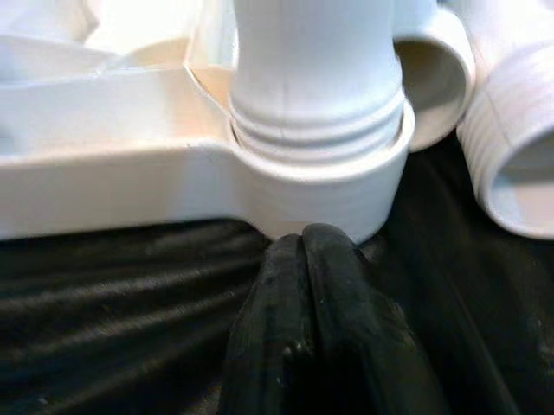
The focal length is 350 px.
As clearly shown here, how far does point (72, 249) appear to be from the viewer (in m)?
0.153

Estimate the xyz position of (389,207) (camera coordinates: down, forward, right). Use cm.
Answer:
(0.1, 13.6, 4.4)

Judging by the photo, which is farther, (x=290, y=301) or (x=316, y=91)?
(x=316, y=91)

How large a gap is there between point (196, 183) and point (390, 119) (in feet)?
0.227

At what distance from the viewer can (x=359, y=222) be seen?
0.401 feet

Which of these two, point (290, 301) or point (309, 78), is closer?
point (290, 301)

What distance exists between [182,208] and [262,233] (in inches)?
1.34

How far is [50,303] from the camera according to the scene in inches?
4.98

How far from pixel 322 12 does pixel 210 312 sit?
0.322ft

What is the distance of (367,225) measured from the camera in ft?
0.417

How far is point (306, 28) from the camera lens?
8.0 centimetres

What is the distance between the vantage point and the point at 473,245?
0.128 meters

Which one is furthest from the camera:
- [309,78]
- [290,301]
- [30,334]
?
[30,334]

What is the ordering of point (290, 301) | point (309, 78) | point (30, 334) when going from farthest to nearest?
point (30, 334) → point (309, 78) → point (290, 301)

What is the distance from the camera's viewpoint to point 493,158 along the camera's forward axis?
0.118 metres

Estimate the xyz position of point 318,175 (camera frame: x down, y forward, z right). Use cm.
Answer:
(-0.8, 10.0, 1.2)

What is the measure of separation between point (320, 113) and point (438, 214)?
0.249ft

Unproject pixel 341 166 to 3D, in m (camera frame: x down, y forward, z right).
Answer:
(-0.010, 0.099, 0.018)

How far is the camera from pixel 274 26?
0.268 feet

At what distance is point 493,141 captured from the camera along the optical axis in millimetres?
120

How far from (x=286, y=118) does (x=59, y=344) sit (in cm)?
10.9
